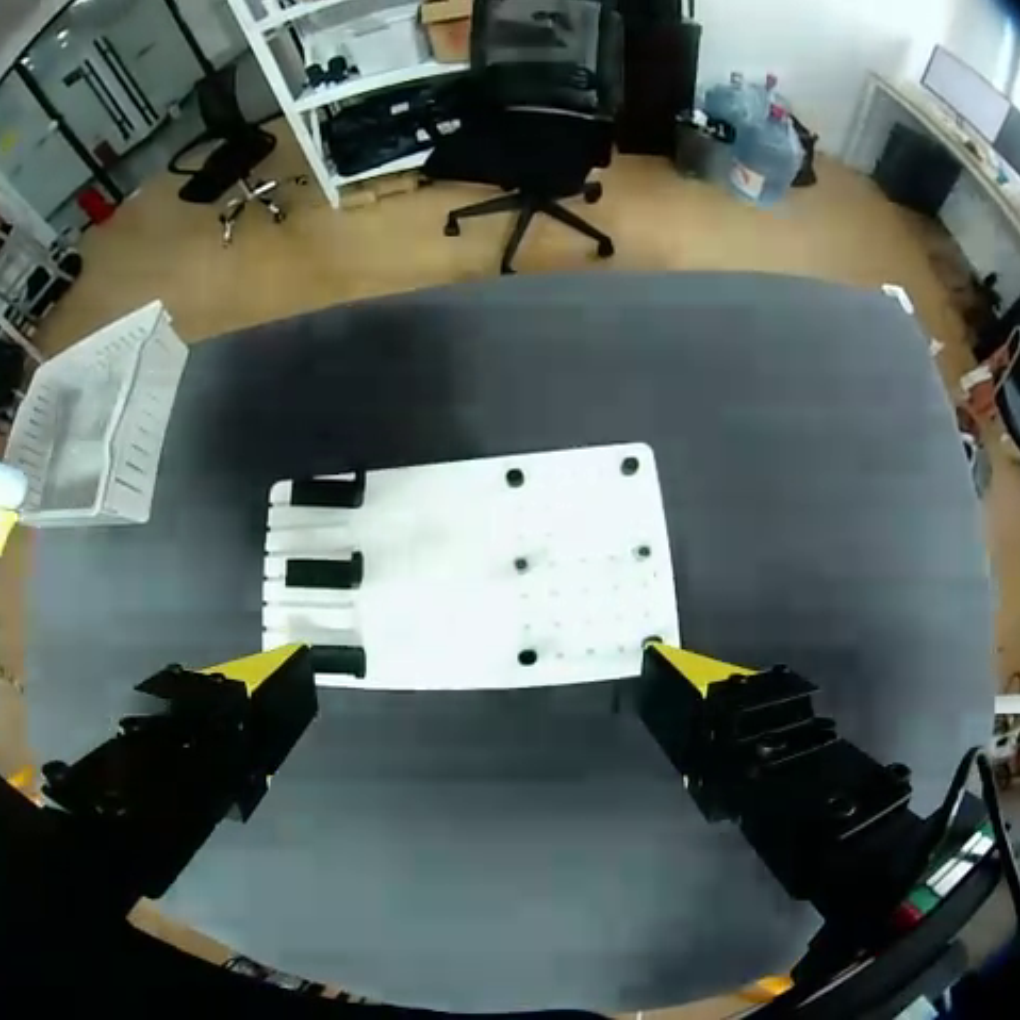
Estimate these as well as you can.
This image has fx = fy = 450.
Looking at the picture, what's the actual width of the board at (478, 561)? Give it in cm.
15.8
